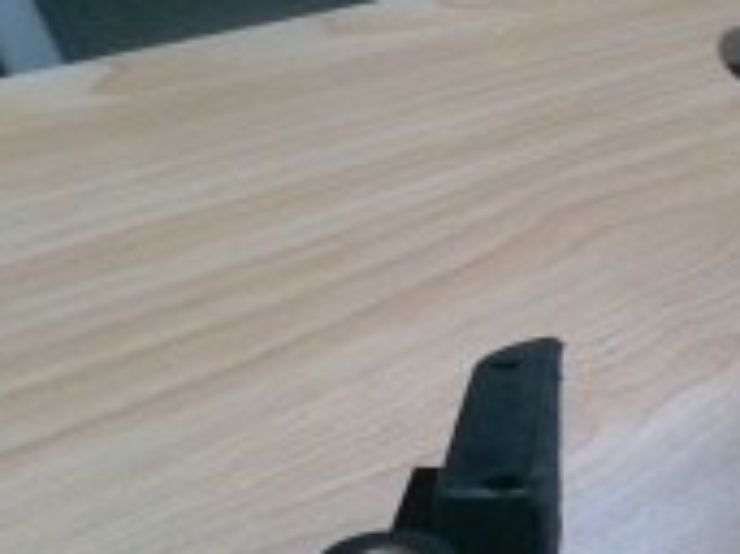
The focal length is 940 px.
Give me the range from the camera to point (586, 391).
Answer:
About 22.7 centimetres
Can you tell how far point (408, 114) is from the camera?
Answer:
About 30.0 centimetres
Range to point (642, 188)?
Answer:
About 28.0 centimetres
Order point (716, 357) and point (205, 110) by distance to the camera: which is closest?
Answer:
Point (716, 357)
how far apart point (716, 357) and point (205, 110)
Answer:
About 16.4 centimetres
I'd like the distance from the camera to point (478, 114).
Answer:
About 30.2 centimetres
